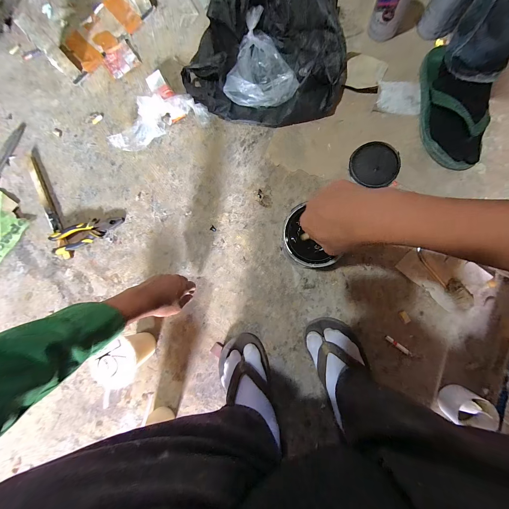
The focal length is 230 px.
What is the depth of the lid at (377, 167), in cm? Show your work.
Opposite edges: (348, 164), (401, 164)
Real span parallel to the image plane ≈ 11.4 cm
Apparent span = 401 − 348 = 53 px
Distance = focal length × real span ÷ apparent span = 230 × 11.4 ÷ 53 = 49.5 cm
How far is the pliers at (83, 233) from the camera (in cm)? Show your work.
Opposite edges: (52, 241), (124, 217)
Real span parallel to the image plane ≈ 18.2 cm
Apparent span = √((124 − 52)² + (241 − 217)²) = 76 px
Distance = focal length × real span ÷ apparent span = 230 × 18.2 ÷ 76 = 55.1 cm
